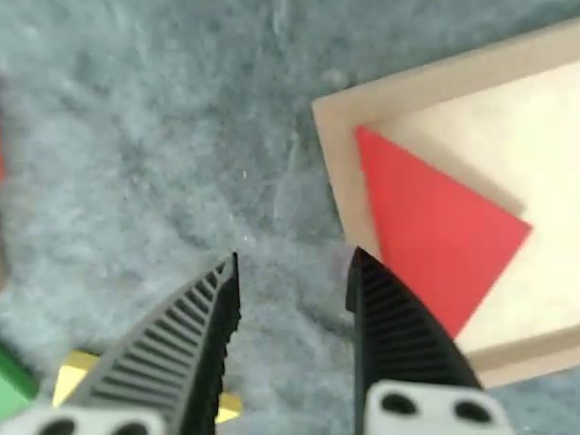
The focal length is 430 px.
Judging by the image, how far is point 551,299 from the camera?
166 mm

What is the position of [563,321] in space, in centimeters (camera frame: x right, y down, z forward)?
(10.7, 4.1, 17.0)

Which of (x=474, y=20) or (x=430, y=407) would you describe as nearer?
(x=430, y=407)

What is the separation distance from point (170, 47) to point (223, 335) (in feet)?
0.26

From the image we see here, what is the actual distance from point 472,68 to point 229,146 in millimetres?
74

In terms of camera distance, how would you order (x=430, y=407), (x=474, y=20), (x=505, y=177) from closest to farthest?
(x=430, y=407)
(x=474, y=20)
(x=505, y=177)

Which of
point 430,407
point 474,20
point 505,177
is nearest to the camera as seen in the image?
point 430,407

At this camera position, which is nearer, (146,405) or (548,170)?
(146,405)

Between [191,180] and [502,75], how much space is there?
0.319ft

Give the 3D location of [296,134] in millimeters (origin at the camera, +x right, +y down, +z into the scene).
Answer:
(2, -26, 134)

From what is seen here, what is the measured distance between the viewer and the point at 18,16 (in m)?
0.12

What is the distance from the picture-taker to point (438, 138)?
0.446ft

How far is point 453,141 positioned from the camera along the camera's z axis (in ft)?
0.45

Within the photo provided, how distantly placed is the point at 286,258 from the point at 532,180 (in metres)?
0.09

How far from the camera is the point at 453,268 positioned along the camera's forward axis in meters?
0.15

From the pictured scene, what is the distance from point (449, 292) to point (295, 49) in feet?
0.32

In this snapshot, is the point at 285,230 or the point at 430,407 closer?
the point at 430,407

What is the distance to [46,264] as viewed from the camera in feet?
0.48

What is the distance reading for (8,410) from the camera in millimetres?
160

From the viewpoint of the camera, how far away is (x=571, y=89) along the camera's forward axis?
13.2cm

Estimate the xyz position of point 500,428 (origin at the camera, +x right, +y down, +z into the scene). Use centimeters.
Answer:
(3.4, 3.4, 6.9)

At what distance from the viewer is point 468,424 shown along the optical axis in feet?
0.23

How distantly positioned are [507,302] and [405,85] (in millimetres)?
95
